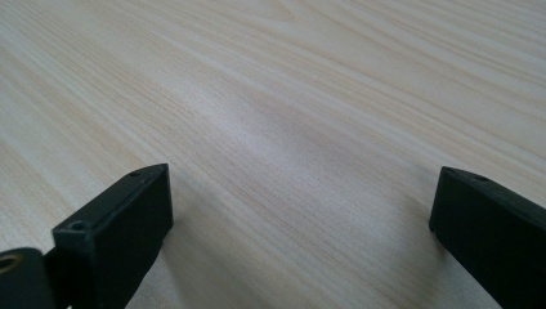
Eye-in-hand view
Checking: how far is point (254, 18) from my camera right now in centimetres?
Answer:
14.9
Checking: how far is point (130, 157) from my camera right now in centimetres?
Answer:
11.2
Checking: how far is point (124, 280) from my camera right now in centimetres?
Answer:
5.9
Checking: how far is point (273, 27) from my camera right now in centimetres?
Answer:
14.6
